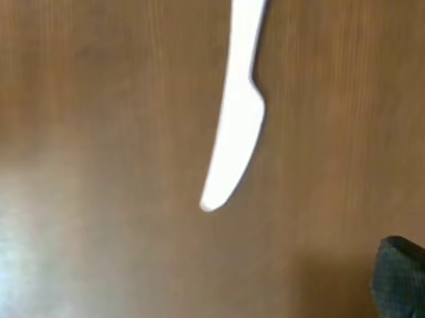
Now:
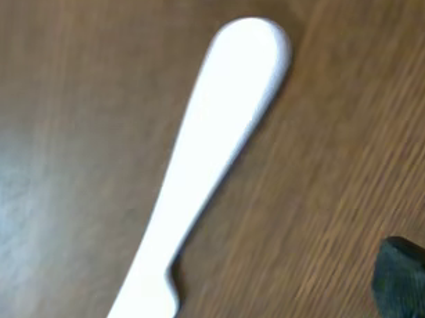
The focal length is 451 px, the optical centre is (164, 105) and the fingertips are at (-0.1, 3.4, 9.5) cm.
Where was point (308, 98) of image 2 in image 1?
out of view
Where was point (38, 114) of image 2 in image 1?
[144, 3]
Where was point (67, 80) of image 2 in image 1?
out of view
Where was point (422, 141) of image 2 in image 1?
out of view
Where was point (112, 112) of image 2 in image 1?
out of view
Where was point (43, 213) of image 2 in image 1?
[162, 72]
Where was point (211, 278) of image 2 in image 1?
[279, 80]
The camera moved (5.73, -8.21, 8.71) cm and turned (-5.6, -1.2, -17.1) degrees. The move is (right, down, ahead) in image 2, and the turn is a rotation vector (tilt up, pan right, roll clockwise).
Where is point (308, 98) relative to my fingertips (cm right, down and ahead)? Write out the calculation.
Same point in image 1: out of view, so can't triangulate
Depth ≈ 13.9 cm
Right of the camera = (x - centre x) × depth / focal length = (308 - 164) × 13.9 / 451 = 4.4 cm
Down from the camera = (y - centre y) × depth / focal length = (98 - 105) × 13.9 / 451 = -0.2 cm
From the fingertips = (right, down, depth) - fingertips = (4.4, -0.2, 13.9) - (-0.1, 3.4, 9.5) = (4.5, -3.6, 4.4) cm
If I closed now, would that point be between the fingertips? no
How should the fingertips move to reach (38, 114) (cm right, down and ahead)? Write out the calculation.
Same point in image 1: (144, 3)
Lens distortion: small
Without the rotation = (144, 3) rotated by (5.6, 1.2, 17.1) degrees = (191, -44)
Parallax in y = -44 - 114 = -158 px
Pixels from centre = -44 - 105 = -149 px
Depth = (focal length × move down - pixels from centre × move ahead) / parallax = (451 × (-8.21) - (-149) × 8.71) / (-158) = (-3702.71 - (-1297.79)) / (-158) = -2404.92 / (-158) = 15.2 cm
Right of the camera = (x - centre x) × depth / focal length = (38 - 164) × 15.2 / 451 = -4.2 cm
Down from the camera = (y - centre y) × depth / focal length = (114 - 105) × 15.2 / 451 = 0.3 cm
From the fingertips = (right, down, depth) - fingertips = (-4.2, 0.3, 15.2) - (-0.1, 3.4, 9.5) = (-4.1, -3.1, 5.7) cm
If I closed now, would that point be between the fingertips? no
